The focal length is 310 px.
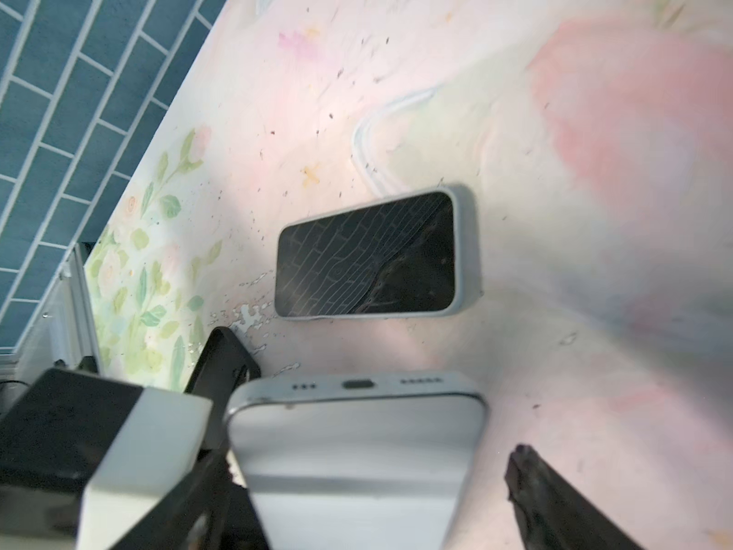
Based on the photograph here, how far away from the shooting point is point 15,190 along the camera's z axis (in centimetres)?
43.1

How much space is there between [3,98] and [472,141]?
0.538 meters

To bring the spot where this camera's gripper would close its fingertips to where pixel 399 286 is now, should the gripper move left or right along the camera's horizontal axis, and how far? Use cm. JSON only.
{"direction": "right", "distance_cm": 2.3}

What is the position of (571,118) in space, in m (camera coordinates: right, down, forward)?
(0.112, -0.079, 0.173)

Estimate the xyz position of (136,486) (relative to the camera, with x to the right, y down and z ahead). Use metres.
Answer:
(-0.053, 0.045, 0.069)

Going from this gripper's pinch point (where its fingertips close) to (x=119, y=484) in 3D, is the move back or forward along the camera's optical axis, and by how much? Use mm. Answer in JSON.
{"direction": "back", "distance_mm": 24}

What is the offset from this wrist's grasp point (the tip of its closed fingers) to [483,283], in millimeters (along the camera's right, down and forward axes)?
(70, -49, 89)

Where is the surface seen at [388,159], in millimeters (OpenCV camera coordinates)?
(16, -78, 230)

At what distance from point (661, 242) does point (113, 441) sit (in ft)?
0.715

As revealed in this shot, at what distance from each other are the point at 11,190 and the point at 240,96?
14.59 inches

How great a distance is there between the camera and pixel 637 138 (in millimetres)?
157

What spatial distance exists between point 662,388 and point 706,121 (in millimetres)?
115

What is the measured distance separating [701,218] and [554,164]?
66 mm

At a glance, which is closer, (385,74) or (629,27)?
(629,27)

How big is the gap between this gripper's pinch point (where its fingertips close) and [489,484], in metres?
0.109

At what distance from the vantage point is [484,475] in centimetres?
16.3

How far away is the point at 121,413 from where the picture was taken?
0.265 ft

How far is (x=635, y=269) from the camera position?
5.83 inches

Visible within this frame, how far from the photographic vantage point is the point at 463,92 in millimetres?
208

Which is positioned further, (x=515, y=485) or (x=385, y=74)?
(x=385, y=74)

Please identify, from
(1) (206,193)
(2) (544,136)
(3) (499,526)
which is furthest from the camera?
(1) (206,193)

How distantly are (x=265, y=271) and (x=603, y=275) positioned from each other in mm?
240

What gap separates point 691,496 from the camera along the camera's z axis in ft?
0.411

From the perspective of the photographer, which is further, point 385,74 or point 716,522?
point 385,74

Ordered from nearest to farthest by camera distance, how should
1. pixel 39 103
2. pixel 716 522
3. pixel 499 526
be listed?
pixel 716 522 < pixel 499 526 < pixel 39 103

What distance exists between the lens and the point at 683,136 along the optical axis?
148 millimetres

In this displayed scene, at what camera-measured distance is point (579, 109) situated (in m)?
0.172
